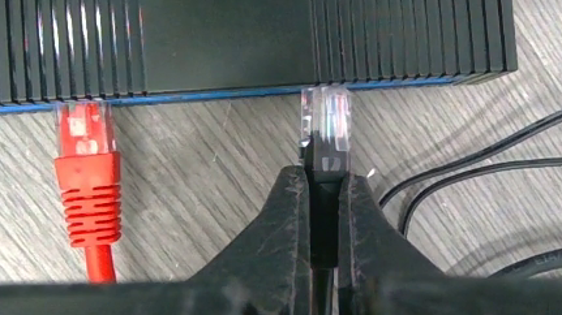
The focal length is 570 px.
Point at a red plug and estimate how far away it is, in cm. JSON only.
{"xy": [88, 163], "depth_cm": 13.5}
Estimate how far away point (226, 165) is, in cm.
15.9
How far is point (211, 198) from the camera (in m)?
0.16
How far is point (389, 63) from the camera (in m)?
0.14
